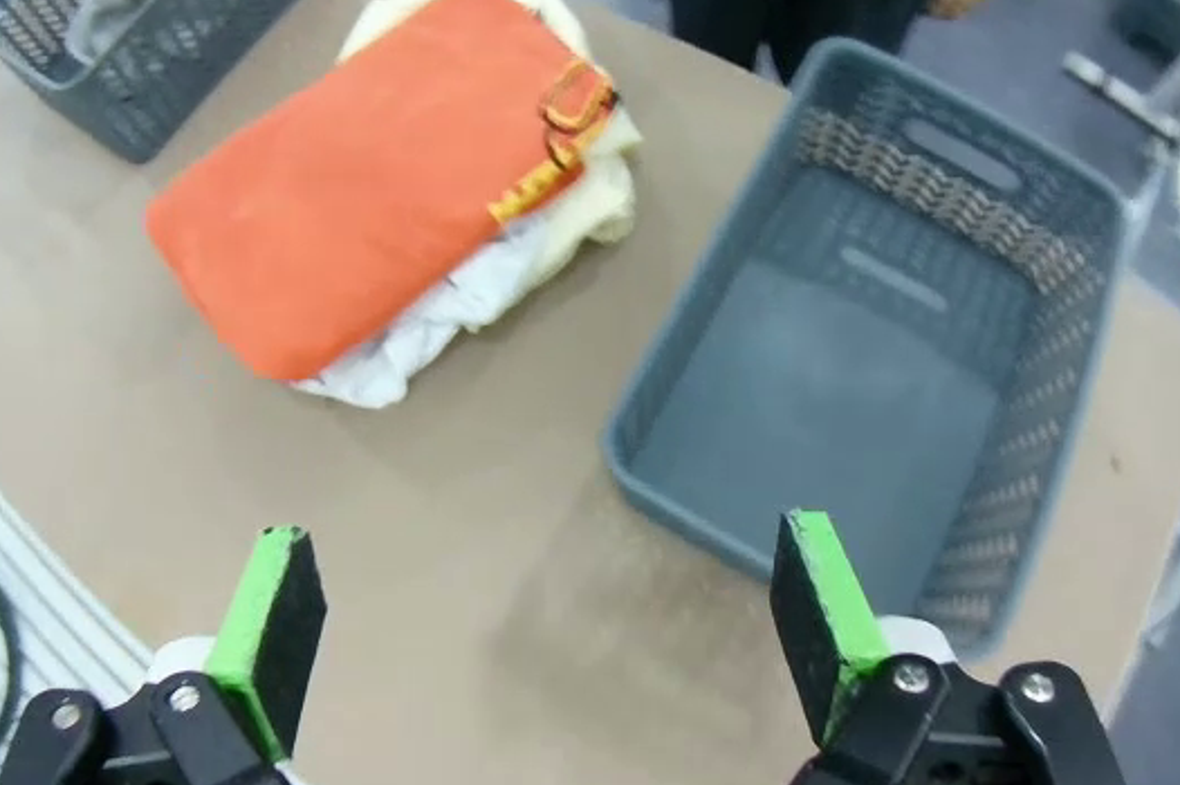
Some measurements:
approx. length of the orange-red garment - 27.3 cm.
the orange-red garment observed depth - 46.3 cm.
